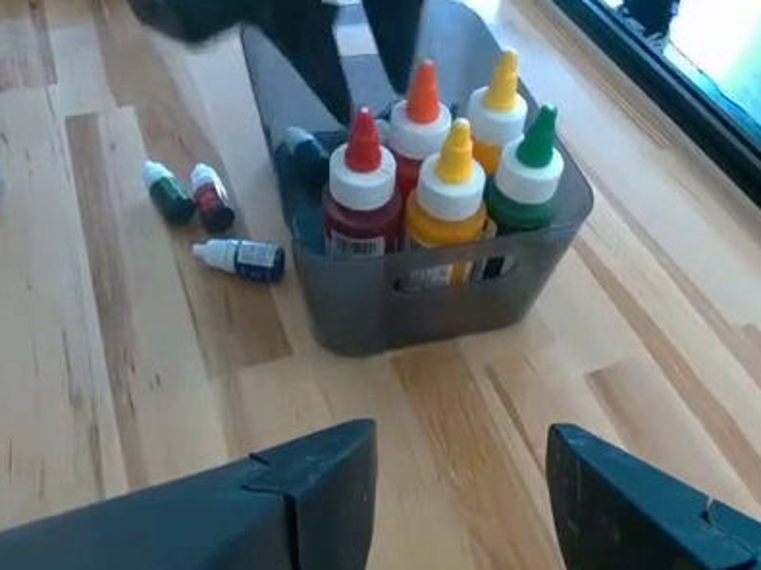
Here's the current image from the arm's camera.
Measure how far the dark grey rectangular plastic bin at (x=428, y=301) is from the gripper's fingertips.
7.1 in
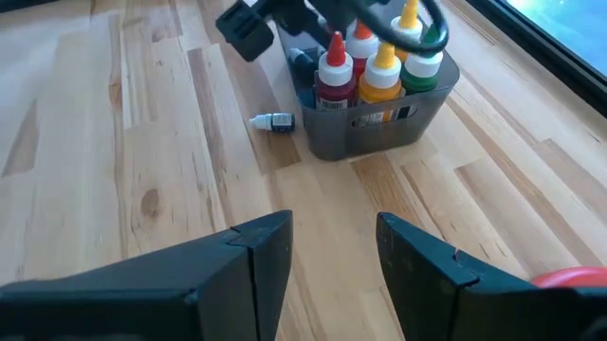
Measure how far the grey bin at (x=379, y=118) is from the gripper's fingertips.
6.4 in
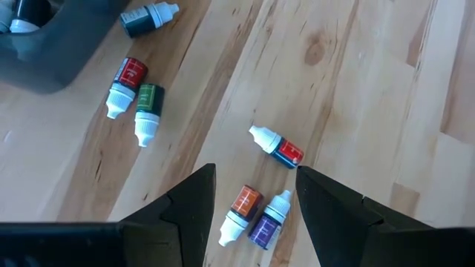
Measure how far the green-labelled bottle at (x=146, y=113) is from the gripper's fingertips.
4.4 in
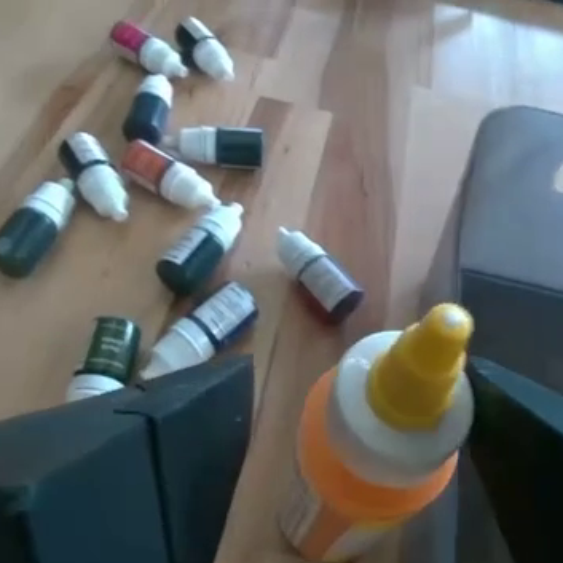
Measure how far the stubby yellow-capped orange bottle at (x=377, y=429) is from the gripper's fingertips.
0.8 in
